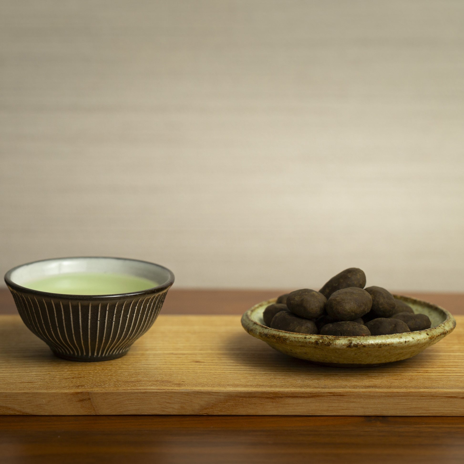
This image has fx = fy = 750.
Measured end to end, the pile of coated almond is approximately 3.4 inches.
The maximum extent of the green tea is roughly 3.1 inches.
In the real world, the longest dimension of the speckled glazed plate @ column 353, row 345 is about 4.0 inches.
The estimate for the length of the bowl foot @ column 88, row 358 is 1.5 inches.
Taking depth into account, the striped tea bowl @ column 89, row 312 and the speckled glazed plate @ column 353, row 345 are 5.3 inches apart.
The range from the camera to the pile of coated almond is 15.2 inches.
